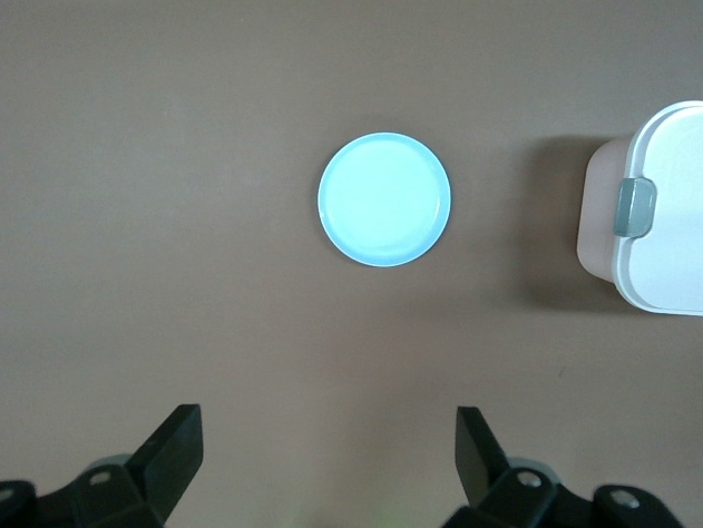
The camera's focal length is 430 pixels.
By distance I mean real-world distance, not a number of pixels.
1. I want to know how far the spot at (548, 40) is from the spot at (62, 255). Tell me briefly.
About 75.3 cm, straight-line.
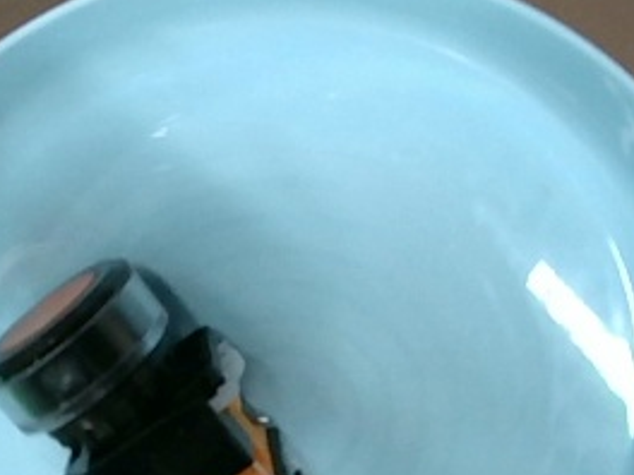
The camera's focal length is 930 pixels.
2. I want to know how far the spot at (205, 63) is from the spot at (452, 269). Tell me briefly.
About 6.4 cm, straight-line.
